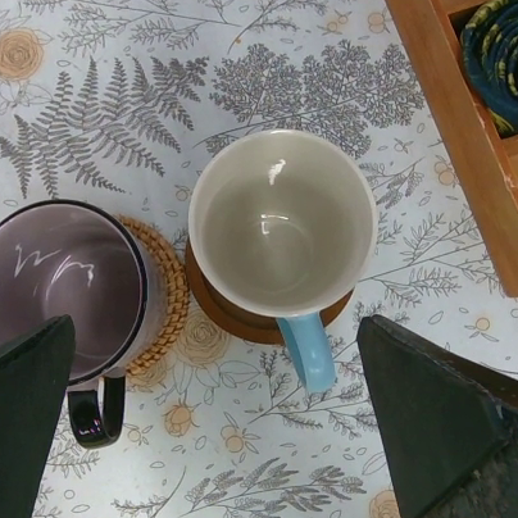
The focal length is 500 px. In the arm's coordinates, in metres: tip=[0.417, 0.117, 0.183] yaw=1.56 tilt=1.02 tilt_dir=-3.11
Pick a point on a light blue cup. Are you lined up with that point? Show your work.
Light blue cup: pixel (281, 225)
Where the gripper would land, going straight down: (235, 335)
Gap right in the image ≈ 0.029 m
Gap up in the image ≈ 0.069 m
Image right, in the arm's axes = (cos(yaw), sin(yaw)) = (cos(1.56), sin(1.56)) = (0.011, 1.000)
Image up, in the arm's axes = (-sin(yaw), cos(yaw)) = (-1.000, 0.011)
Move = gap right * image right + gap up * image up = 0.029 * (0.011, 1.000) + 0.069 * (-1.000, 0.011) = (-0.069, 0.030) m
New position = tip + move = (0.417, 0.117) + (-0.069, 0.030) = (0.348, 0.147) m
Distance to move = sqrt((-0.069)^2 + 0.030^2) = 0.075 m
Lined up (within 0.02 m)? 0.075 >= 0.02, so no
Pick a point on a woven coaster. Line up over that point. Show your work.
Woven coaster: pixel (173, 299)
Where the gripper would land, going straight down: (235, 335)
Gap right in the image ≈ -0.039 m
Gap up in the image ≈ 0.023 m
Image right, in the arm's axes = (cos(yaw), sin(yaw)) = (cos(1.56), sin(1.56)) = (0.011, 1.000)
Image up, in the arm's axes = (-sin(yaw), cos(yaw)) = (-1.000, 0.011)
Move = gap right * image right + gap up * image up = -0.039 * (0.011, 1.000) + 0.023 * (-1.000, 0.011) = (-0.023, -0.039) m
New position = tip + move = (0.417, 0.117) + (-0.023, -0.039) = (0.394, 0.078) m
Distance to move = sqrt((-0.023)^2 + (-0.039)^2) = 0.045 m
Lined up before moving (within 0.02 m)? 0.045 >= 0.02, so no
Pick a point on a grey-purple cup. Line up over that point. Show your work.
Grey-purple cup: pixel (60, 280)
Where the gripper would land, going straight down: (235, 335)
Gap right in the image ≈ -0.109 m
Gap up in the image ≈ 0.034 m
Image right, in the arm's axes = (cos(yaw), sin(yaw)) = (cos(1.56), sin(1.56)) = (0.011, 1.000)
Image up, in the arm's axes = (-sin(yaw), cos(yaw)) = (-1.000, 0.011)
Move = gap right * image right + gap up * image up = -0.109 * (0.011, 1.000) + 0.034 * (-1.000, 0.011) = (-0.035, -0.109) m
New position = tip + move = (0.417, 0.117) + (-0.035, -0.109) = (0.382, 0.008) m
Distance to move = sqrt((-0.035)^2 + (-0.109)^2) = 0.114 m
Lined up before moving (within 0.02 m)? 0.114 >= 0.02, so no
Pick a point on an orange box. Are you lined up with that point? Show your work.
Orange box: pixel (471, 119)
Where the gripper would land, going straight down: (235, 335)
Gap right in the image ≈ 0.141 m
Gap up in the image ≈ 0.126 m
Image right, in the arm's axes = (cos(yaw), sin(yaw)) = (cos(1.56), sin(1.56)) = (0.011, 1.000)
Image up, in the arm's axes = (-sin(yaw), cos(yaw)) = (-1.000, 0.011)
Move = gap right * image right + gap up * image up = 0.141 * (0.011, 1.000) + 0.126 * (-1.000, 0.011) = (-0.124, 0.142) m
New position = tip + move = (0.417, 0.117) + (-0.124, 0.142) = (0.293, 0.259) m
Distance to move = sqrt((-0.124)^2 + 0.142^2) = 0.189 m
Lined up (within 0.02 m)? 0.189 >= 0.02, so no
